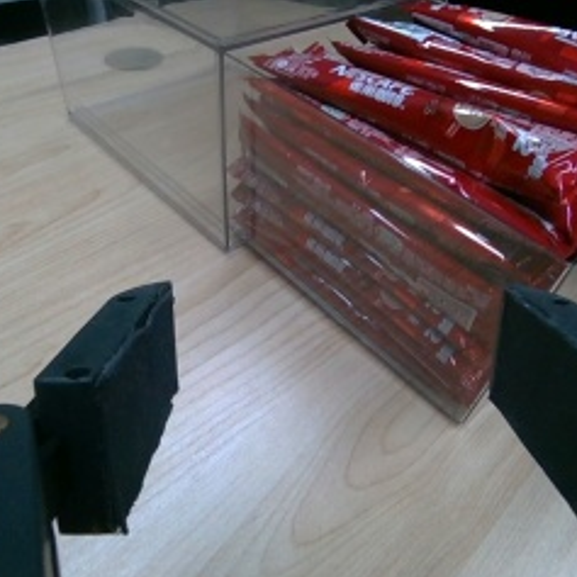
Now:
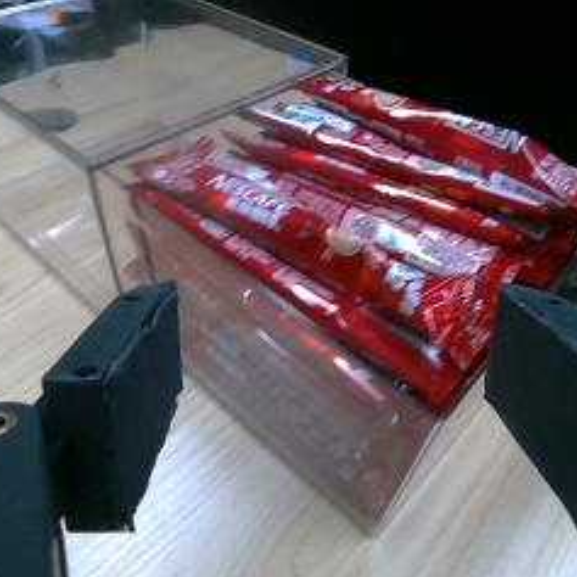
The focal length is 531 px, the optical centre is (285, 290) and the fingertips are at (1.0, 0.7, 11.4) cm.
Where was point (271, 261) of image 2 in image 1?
[391, 141]
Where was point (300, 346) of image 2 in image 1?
[417, 218]
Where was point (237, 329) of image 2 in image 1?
[349, 210]
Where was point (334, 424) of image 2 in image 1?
[441, 299]
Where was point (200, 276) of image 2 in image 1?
[314, 161]
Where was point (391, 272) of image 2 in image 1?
[520, 140]
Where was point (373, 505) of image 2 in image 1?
[467, 390]
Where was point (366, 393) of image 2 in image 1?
[485, 253]
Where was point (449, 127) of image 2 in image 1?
[559, 41]
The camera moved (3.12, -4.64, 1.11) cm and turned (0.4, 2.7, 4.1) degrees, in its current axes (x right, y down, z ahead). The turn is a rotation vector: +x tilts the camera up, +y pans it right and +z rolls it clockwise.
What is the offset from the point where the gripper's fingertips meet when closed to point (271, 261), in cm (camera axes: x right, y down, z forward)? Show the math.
Same point in image 1: (391, 141)
Lens distortion: small
With the camera's turn undone = (391, 141) rotated by (-0.4, -2.7, -4.1) degrees = (354, 140)
Parallax in y = 140 - 261 = -121 px
Pixels from centre = 140 - 290 = -150 px
Depth = (focal length * move down - pixels from centre * move ahead) / parallax = (531 * (-4.64) - (-150) * 1.11) / (-121) = (-2463.84 - (-166.5)) / (-121) = -2297.34 / (-121) = 19.0 cm
Right of the camera = (x - centre x) * depth / focal length = (271 - 285) * 19.0 / 531 = -0.5 cm
Down from the camera = (y - centre y) * depth / focal length = (261 - 290) * 19.0 / 531 = -1.0 cm
Offset = (right, down, depth) - fingertips = (-0.5, -1.0, 19.0) - (1.0, 0.7, 11.4) = (-1.5, -1.7, 7.6) cm
Between the fingers? no
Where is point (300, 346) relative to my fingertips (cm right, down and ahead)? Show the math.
Same point in image 1: (417, 218)
Lens distortion: small
With the camera's turn undone = (417, 218) rotated by (-0.4, -2.7, -4.1) degrees = (385, 214)
Parallax in y = 214 - 346 = -132 px
Pixels from centre = 214 - 290 = -76 px
Depth = (focal length * move down - pixels from centre * move ahead) / parallax = (531 * (-4.64) - (-76) * 1.11) / (-132) = (-2463.84 - (-84.36)) / (-132) = -2379.48 / (-132) = 18.0 cm
Right of the camera = (x - centre x) * depth / focal length = (300 - 285) * 18.0 / 531 = 0.5 cm
Down from the camera = (y - centre y) * depth / focal length = (346 - 290) * 18.0 / 531 = 1.9 cm
Offset = (right, down, depth) - fingertips = (0.5, 1.9, 18.0) - (1.0, 0.7, 11.4) = (-0.5, 1.2, 6.6) cm
Between the fingers? no
